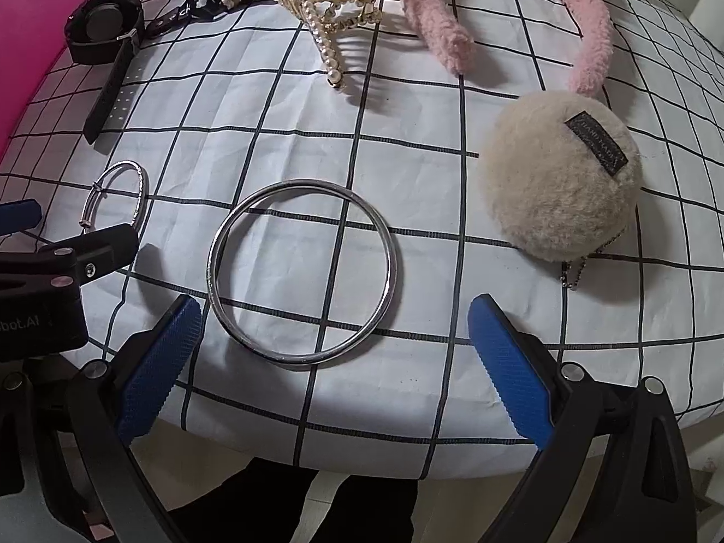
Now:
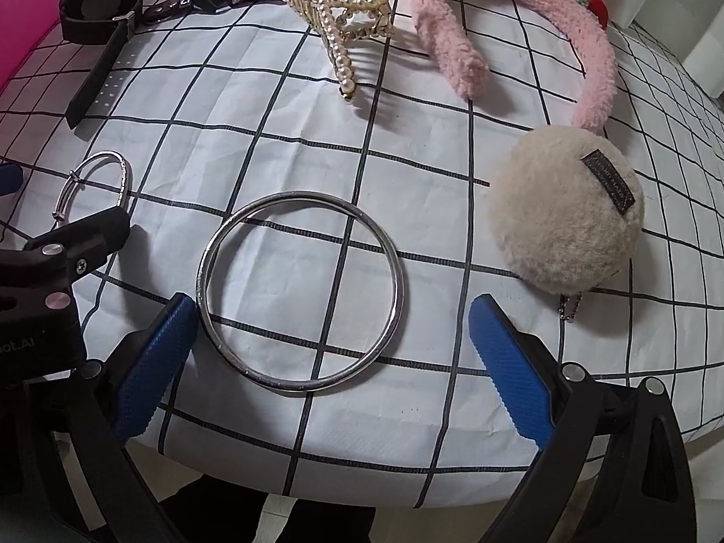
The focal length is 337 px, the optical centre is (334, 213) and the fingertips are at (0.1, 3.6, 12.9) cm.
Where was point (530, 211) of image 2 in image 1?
[512, 178]
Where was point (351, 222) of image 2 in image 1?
[346, 204]
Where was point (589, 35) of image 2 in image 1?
out of view
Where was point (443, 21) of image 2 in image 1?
[426, 0]
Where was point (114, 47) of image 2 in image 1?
[122, 63]
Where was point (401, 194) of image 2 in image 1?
[393, 173]
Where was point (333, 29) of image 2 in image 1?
[316, 23]
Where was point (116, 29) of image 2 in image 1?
[121, 47]
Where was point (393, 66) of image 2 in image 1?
[383, 51]
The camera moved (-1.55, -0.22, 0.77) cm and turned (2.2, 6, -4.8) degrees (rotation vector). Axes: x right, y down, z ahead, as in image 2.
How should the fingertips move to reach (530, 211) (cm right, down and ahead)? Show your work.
Match in image 1: (512, 178)
Lens distortion: too large to triangulate
Depth by eye: about 9.4 cm
Right of the camera: about 6.2 cm
Down from the camera: about 0.0 cm
Offset = (right, down, depth) - fingertips = (6.2, 0.0, 9.4) - (0.1, 3.6, 12.9) = (6.1, -3.6, -3.5) cm
Between the fingers? no
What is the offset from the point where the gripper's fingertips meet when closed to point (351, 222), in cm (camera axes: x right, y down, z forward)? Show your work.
Match in image 1: (346, 204)
Lens distortion: small
With the camera's turn undone = (346, 204) rotated by (-2.2, -6, 4.8) degrees = (311, 216)
Shift in x = 311 - 351 = -40 px
Pixels from centre = 311 - 334 = -23 px
Depth = (focal length * move right - pixels from centre * move ahead) / shift = (337 * (-1.55) - (-23) * 0.77) / (-40) = (-522.35 - (-17.71)) / (-40) = -504.64 / (-40) = 12.6 cm
Right of the camera = (x - centre x) * depth / focal length = (351 - 334) * 12.6 / 337 = 0.6 cm
Down from the camera = (y - centre y) * depth / focal length = (222 - 213) * 12.6 / 337 = 0.3 cm
Offset = (right, down, depth) - fingertips = (0.6, 0.3, 12.6) - (0.1, 3.6, 12.9) = (0.5, -3.3, -0.3) cm
Between the fingers? no
